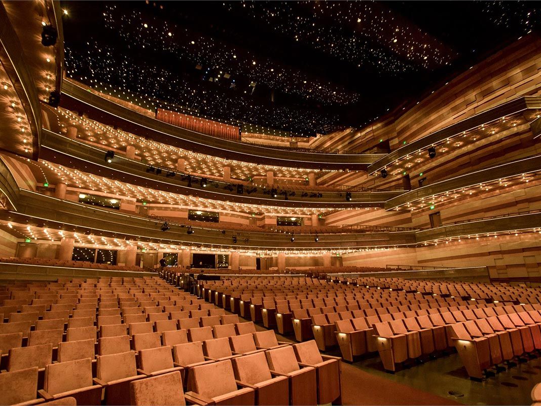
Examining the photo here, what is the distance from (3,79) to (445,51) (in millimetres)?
18961

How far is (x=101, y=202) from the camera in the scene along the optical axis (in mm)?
19572

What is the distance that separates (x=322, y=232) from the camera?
21.4 metres

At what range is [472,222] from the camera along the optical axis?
15.7 m

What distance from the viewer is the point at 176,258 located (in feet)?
70.9

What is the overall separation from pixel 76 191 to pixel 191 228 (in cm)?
811

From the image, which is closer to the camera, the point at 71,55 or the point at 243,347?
the point at 243,347

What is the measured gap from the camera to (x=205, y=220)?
77.4 feet

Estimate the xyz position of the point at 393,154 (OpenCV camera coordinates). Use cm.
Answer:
(787, -314, 1913)

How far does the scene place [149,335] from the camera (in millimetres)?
3423

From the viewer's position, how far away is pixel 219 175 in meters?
25.5

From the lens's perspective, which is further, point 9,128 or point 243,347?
point 9,128

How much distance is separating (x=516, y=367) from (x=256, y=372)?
3.84 m

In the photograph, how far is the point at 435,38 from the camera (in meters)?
15.4

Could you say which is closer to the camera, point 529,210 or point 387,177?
point 529,210

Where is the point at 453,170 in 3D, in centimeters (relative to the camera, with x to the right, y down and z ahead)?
(1120, -197, 1839)

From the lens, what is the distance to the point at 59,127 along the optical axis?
54.3 feet

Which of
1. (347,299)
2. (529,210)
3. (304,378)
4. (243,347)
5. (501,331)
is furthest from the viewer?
(529,210)

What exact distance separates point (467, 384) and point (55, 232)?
1624 cm

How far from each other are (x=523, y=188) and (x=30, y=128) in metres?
20.8

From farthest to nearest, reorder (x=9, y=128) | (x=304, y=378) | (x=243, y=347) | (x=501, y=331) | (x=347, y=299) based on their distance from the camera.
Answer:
(x=9, y=128)
(x=347, y=299)
(x=501, y=331)
(x=243, y=347)
(x=304, y=378)

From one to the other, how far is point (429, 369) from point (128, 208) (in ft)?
67.0

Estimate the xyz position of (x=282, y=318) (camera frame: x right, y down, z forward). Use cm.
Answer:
(21, 216, 549)
